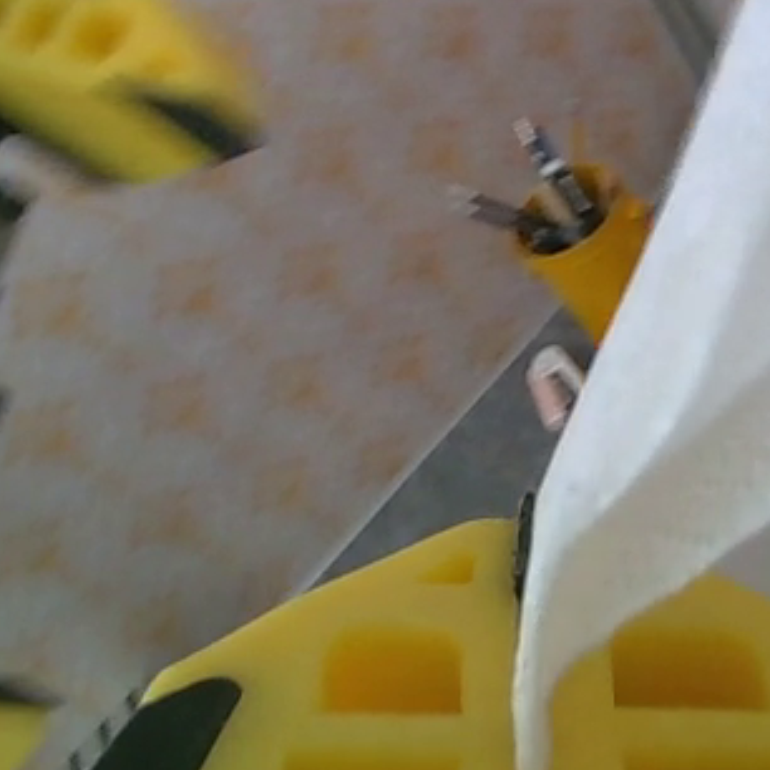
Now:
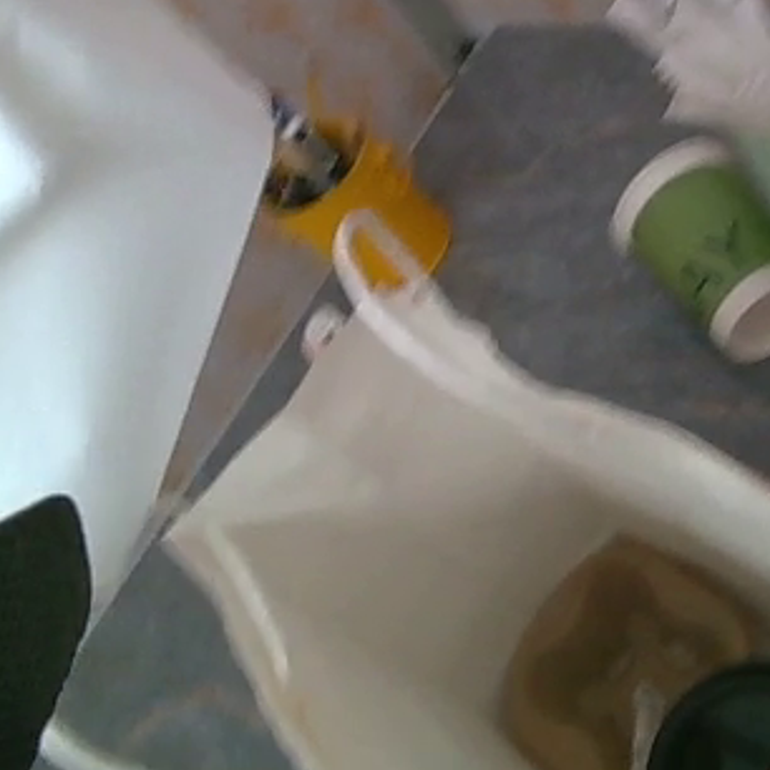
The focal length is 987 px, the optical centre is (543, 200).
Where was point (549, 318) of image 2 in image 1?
out of view
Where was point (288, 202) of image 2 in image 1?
[536, 248]
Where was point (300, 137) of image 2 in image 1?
[558, 177]
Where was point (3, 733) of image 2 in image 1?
on the gripper
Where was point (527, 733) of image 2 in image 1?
out of view
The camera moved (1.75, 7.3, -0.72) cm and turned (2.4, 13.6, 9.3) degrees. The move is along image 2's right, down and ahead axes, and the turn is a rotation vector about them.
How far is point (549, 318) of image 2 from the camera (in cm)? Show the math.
In image 1: out of view, so can't triangulate
Depth ≈ 67.3 cm
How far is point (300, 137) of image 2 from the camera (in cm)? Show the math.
In image 1: (558, 177)
Lens distortion: small
Without the rotation = (558, 177) rotated by (-2.4, -13.6, -9.3) degrees = (320, 236)
Disparity in y = 236 − 137 = 99 px
Pixels from centre = 236 − 200 = 36 px
Depth = (focal length × move down − pixels from centre × move ahead) / disparity = (987 × 7.3 − 36 × (-0.72)) / 99 = (7205.1 − (-25.92)) / 99 = 7231.02 / 99 = 73.0 cm
